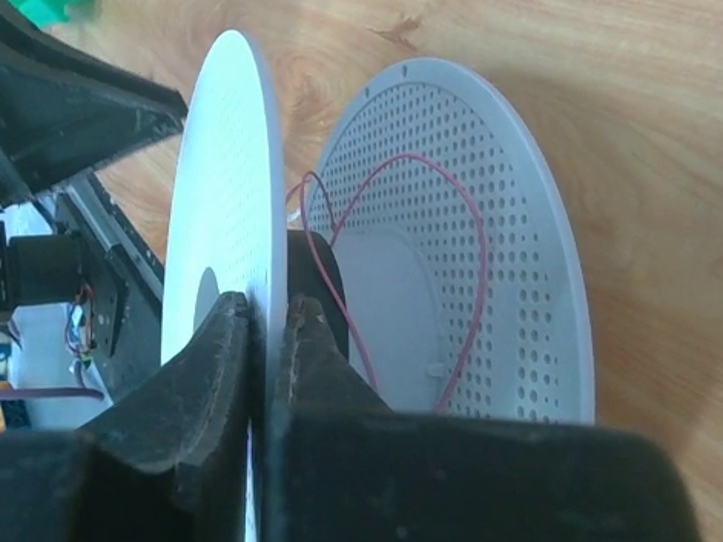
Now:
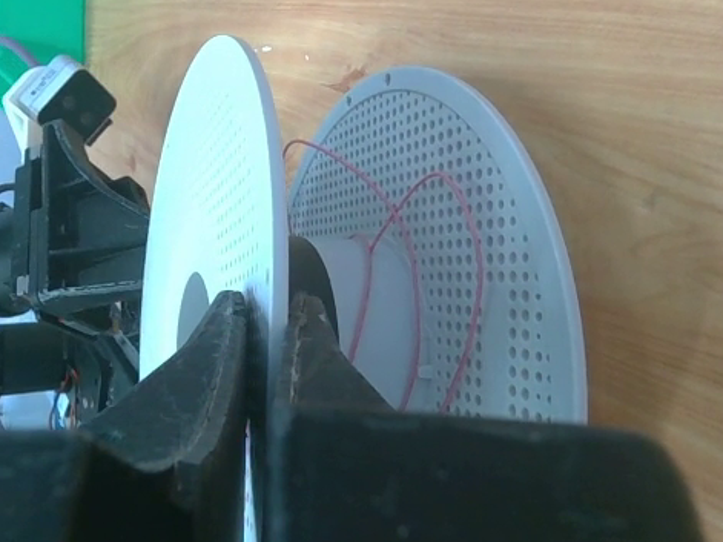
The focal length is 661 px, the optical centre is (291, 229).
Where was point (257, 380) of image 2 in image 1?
on the gripper
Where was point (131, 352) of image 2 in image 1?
[148, 275]
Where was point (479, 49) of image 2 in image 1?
[558, 19]
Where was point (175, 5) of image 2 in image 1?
out of view
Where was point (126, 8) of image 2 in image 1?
out of view
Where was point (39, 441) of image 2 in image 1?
on the gripper
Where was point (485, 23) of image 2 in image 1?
out of view
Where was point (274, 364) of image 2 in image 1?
on the gripper
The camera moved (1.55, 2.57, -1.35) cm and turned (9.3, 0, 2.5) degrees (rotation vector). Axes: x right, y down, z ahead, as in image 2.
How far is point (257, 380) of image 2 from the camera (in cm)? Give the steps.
Same point in image 1: it moves with the camera, so can't triangulate
Estimated depth ≈ 10.6 cm
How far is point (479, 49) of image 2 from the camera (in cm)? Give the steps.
Same point in image 1: (558, 19)
Lens distortion: small
With the camera's turn undone = (558, 19) rotated by (-9.3, 0, -2.5) degrees = (541, 121)
Parallax in y = 121 − 49 = 72 px
Pixels from centre = 121 − 229 = -108 px
Depth = (focal length × move down − pixels from centre × move ahead) / parallax = (661 × 2.57 − (-108) × (-1.35)) / 72 = (1698.77 − 145.8) / 72 = 1552.97 / 72 = 21.6 cm
